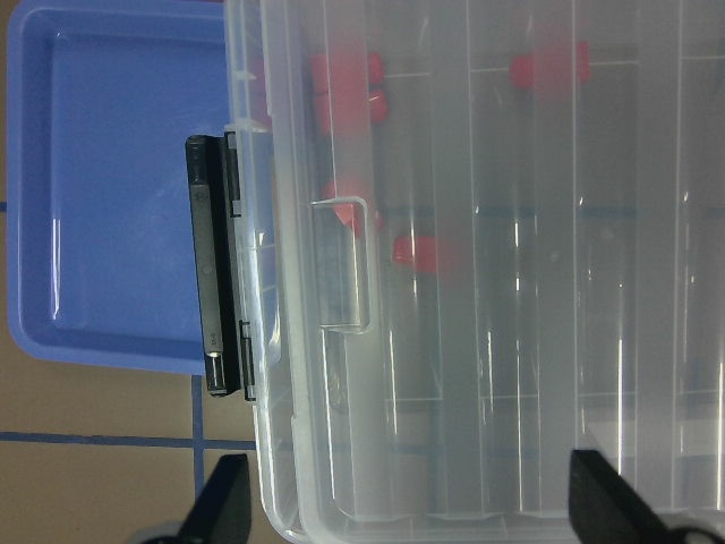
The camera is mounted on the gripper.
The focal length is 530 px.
In terms of distance to the camera, which is greater: the spot at pixel <210, 341> or the spot at pixel <85, 252>?
spot at pixel <85, 252>
i need the depth for the spot at pixel <113, 224>
(in cm)
50.3
Is the spot at pixel <102, 278> or the spot at pixel <231, 269> the nearer one?
spot at pixel <231, 269>
